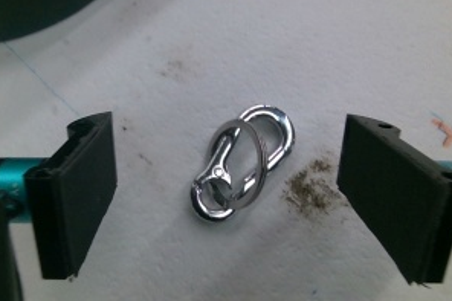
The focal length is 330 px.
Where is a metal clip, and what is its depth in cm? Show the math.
Pixel: (214, 179)
Opposite edges: (199, 215), (277, 109)
Span in the image = √((277 - 199)² + (215 - 109)²) = 132 px
Real span ≈ 4.9 cm
Depth = focal length · real span / span in the image = 330 · 4.9 / 132 = 12.3 cm
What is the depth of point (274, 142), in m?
0.128
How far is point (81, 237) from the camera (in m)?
0.074
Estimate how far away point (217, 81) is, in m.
0.139
